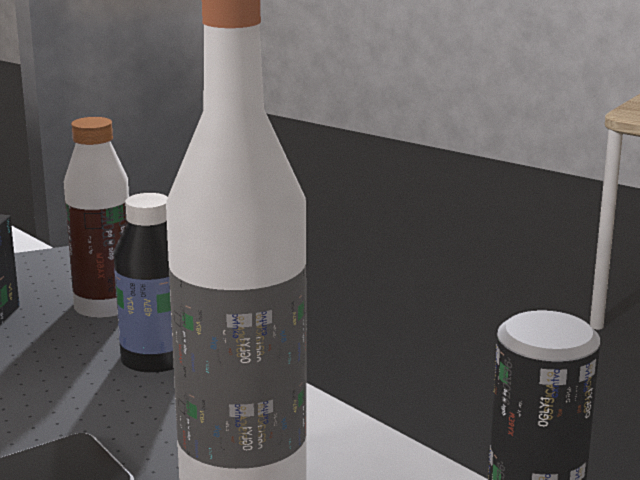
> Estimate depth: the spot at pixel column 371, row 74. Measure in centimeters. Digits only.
374
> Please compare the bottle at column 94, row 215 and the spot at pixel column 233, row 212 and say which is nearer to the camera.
spot at pixel column 233, row 212
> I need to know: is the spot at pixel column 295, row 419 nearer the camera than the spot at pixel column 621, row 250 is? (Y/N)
Y
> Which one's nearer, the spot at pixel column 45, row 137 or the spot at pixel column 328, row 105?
spot at pixel column 45, row 137
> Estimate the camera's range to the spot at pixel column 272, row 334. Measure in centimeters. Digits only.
65
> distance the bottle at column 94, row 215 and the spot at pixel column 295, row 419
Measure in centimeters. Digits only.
30
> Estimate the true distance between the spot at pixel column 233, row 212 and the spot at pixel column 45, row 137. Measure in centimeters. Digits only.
203
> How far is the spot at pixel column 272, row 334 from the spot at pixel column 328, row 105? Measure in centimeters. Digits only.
326
